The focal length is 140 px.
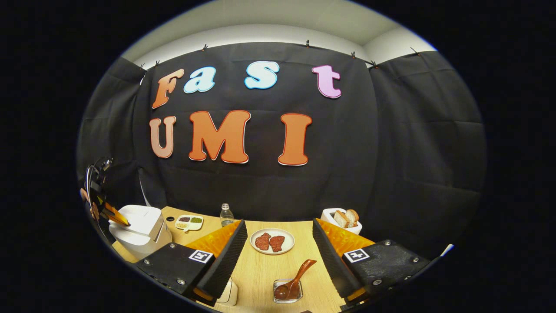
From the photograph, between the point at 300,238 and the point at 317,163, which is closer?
the point at 300,238

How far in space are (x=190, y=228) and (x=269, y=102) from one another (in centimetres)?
84.8

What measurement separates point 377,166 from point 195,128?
114.3cm

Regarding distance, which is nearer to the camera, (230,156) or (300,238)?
(300,238)

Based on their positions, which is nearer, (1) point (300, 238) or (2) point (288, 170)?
(1) point (300, 238)

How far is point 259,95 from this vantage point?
0.657 meters

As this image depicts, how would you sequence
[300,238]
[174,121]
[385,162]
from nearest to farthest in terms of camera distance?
[300,238], [174,121], [385,162]

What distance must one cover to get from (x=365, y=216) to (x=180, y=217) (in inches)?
47.74

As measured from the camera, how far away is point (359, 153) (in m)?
0.754

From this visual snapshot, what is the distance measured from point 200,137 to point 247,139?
0.875 ft

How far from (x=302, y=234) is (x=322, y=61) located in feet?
3.735

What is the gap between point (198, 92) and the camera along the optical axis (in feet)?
2.015

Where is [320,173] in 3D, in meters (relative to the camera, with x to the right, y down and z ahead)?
(0.231, 0.088, 0.752)

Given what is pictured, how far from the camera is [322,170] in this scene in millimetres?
749

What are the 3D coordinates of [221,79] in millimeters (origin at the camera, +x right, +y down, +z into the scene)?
(-327, -510, 615)

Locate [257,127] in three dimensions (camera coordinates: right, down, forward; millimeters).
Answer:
(-110, -185, 684)

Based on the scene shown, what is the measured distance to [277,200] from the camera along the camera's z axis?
754 mm

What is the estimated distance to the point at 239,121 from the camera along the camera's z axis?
66.7 centimetres

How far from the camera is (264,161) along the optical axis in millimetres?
716

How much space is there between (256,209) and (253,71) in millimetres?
903

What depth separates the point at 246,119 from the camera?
0.668m

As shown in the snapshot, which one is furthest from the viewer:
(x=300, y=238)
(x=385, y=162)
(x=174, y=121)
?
(x=385, y=162)

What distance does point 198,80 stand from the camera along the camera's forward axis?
597 mm
